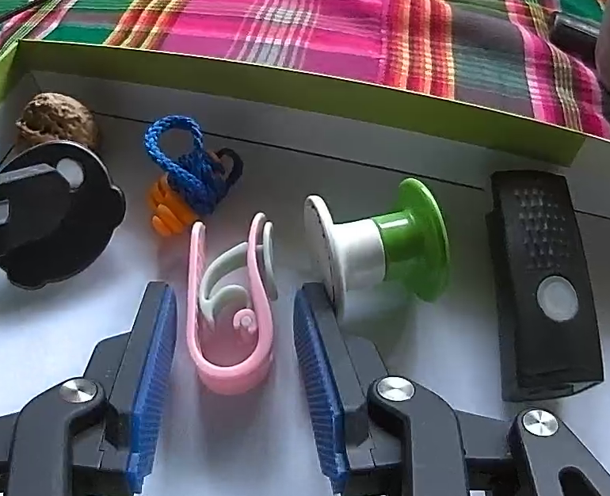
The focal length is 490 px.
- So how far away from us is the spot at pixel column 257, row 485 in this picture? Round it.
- 11 centimetres.
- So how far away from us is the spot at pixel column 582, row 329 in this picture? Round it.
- 11 centimetres.
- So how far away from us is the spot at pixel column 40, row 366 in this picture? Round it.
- 12 centimetres.
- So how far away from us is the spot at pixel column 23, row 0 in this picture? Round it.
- 22 centimetres.
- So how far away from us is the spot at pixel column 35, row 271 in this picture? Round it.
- 13 centimetres.
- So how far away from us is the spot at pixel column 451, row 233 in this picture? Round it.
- 15 centimetres.
